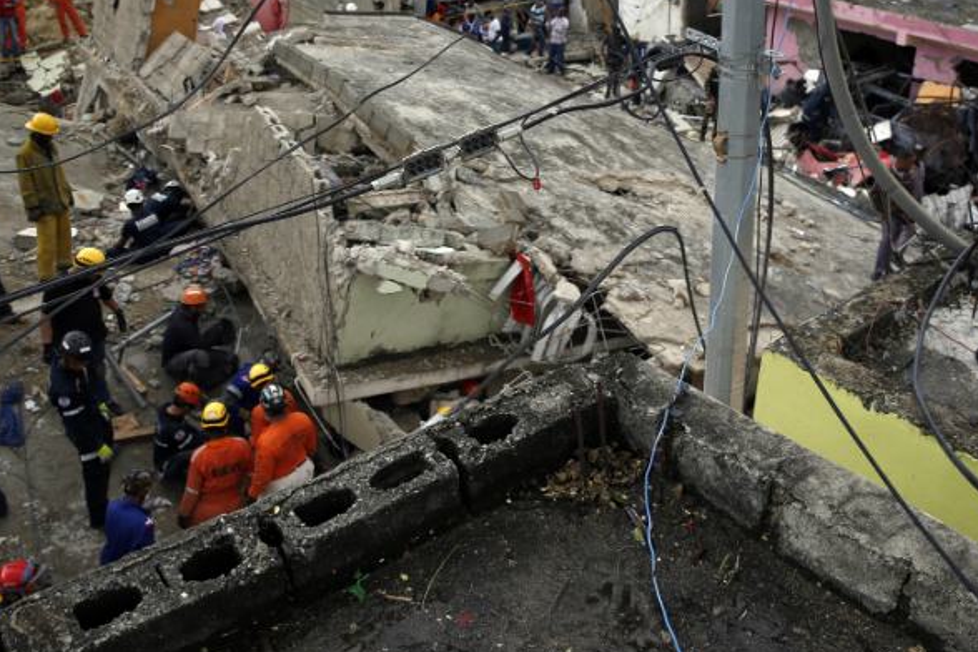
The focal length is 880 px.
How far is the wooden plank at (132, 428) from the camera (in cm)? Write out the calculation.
Endpoints: (113, 435), (154, 427)
Real size ≈ 32.6 cm
Size in pixels = sqrt((154 - 113)^2 + (435 - 427)^2) = 42 px
Depth = focal length * real size / size in pixels = 880 * 32.6 / 42 = 683.0 cm
